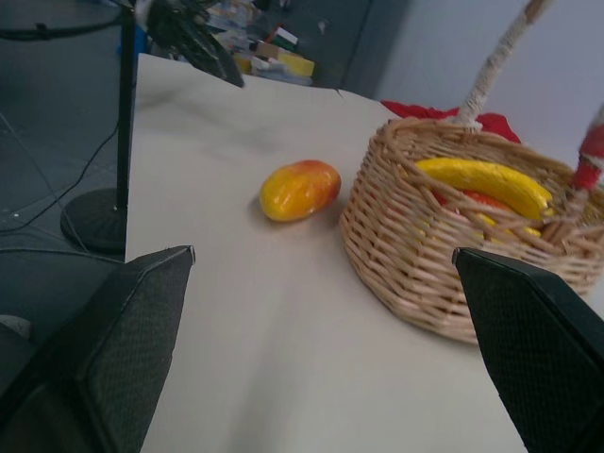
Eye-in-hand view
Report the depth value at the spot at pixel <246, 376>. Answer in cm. 20.9 cm.
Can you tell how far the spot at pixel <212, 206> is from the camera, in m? Approximately 0.343 m.
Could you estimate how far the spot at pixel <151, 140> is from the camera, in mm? It's about 417 mm away.
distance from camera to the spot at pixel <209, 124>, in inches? It's 19.7 in away.
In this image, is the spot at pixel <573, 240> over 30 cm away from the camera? no
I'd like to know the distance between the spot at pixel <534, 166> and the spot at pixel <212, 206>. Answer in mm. approx 307 mm
